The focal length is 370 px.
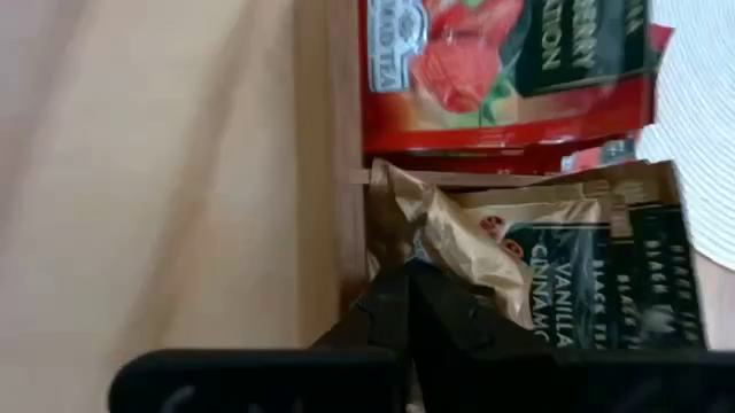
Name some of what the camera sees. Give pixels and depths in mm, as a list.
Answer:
- crumpled pale-gold sachet [431,224]: 96 mm

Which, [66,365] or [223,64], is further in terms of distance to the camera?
[223,64]

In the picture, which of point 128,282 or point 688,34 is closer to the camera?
point 128,282

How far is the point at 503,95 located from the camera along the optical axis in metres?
0.102

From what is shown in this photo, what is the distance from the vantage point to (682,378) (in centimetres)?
3.5

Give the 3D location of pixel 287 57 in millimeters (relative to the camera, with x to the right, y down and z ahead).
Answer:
(-31, -56, 138)

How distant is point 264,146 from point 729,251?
28.4 centimetres

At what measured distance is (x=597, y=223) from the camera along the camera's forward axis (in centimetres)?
9.6

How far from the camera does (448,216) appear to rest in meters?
0.096

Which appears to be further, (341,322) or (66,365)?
(66,365)

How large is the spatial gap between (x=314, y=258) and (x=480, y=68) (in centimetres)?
8.4

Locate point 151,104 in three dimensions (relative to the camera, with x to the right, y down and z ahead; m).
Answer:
(-0.072, -0.034, 0.120)

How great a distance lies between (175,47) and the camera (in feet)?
0.406

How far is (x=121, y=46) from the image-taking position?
118 millimetres

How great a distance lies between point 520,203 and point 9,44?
0.155m

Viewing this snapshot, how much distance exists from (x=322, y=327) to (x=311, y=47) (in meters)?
0.105

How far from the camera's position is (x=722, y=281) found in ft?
0.745

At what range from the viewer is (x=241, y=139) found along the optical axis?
13.0 cm
